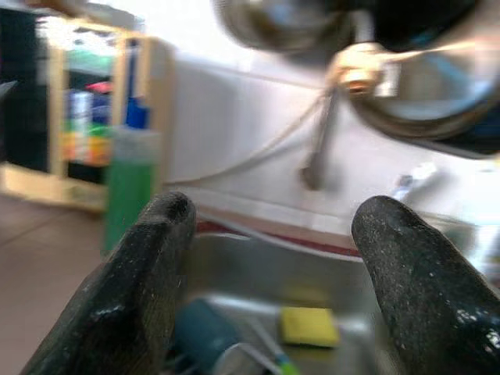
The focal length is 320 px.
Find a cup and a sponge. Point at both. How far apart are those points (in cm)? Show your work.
Cup: at (203, 336), depth ≈ 45.0 cm
Sponge: at (308, 326), depth ≈ 55.4 cm
Difference across the image ≈ 17.3 cm
Depth difference = 55.4 - 45.0 = 10.4 cm
Straight-line distance = sqrt(difference across the image^2 + depth difference^2) = sqrt(17.3^2 + 10.4^2) = 20.2 cm
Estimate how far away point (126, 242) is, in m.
0.071
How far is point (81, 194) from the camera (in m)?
0.472
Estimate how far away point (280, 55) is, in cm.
57.3
